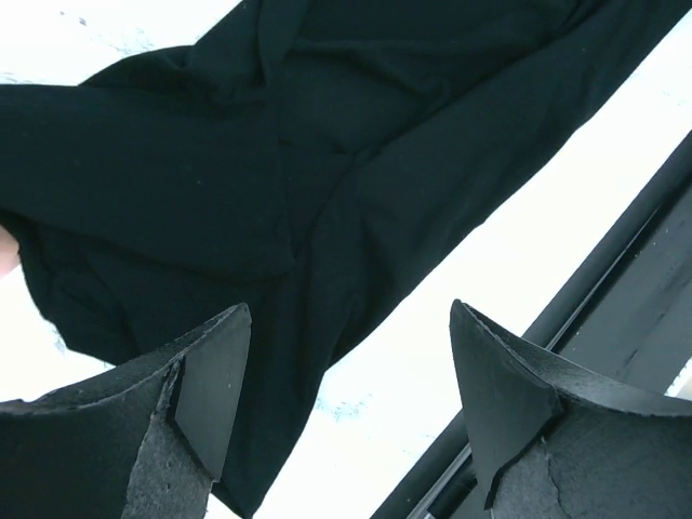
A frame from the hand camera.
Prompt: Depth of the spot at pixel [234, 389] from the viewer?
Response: Approx. 0.128 m

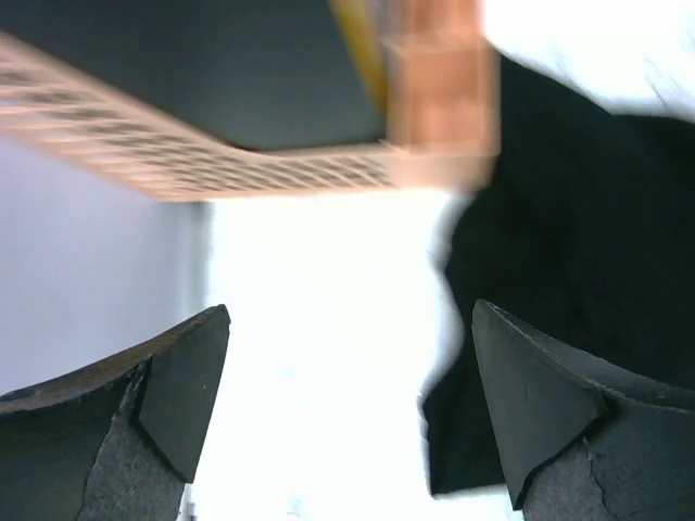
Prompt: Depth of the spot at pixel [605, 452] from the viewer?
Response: Approx. 0.071 m

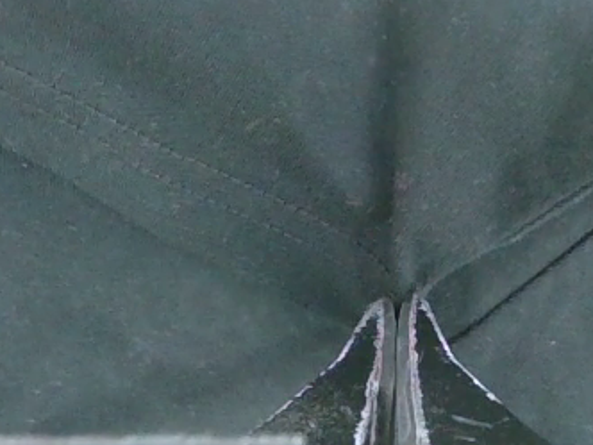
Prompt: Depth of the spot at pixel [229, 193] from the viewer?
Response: Approx. 0.149 m

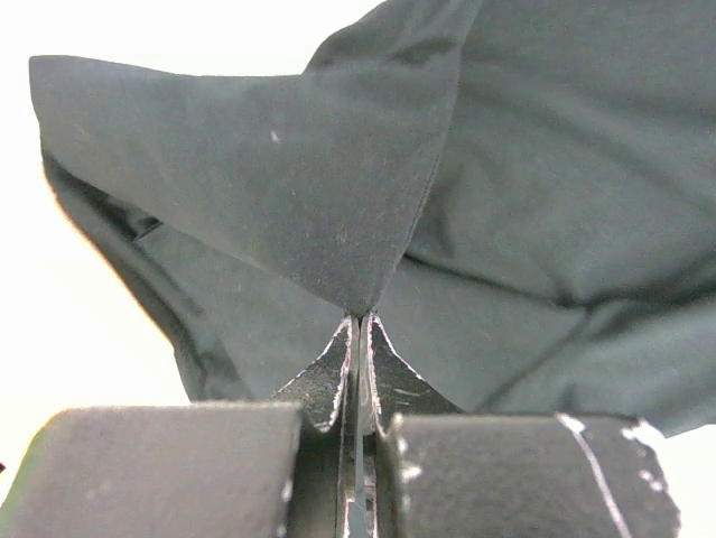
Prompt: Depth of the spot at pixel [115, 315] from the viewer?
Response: Approx. 0.283 m

